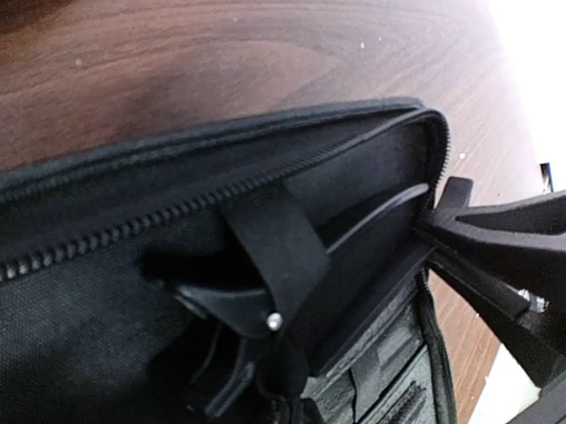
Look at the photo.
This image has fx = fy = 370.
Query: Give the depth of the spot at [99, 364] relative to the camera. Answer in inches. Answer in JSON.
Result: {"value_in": 3}
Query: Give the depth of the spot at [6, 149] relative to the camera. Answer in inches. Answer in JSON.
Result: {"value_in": 3}
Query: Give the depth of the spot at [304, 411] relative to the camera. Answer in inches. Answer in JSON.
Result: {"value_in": 3}
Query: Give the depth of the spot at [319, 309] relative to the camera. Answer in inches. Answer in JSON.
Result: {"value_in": 4}
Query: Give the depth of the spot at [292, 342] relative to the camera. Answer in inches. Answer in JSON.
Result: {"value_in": 4}
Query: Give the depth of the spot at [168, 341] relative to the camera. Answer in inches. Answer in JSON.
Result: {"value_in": 3}
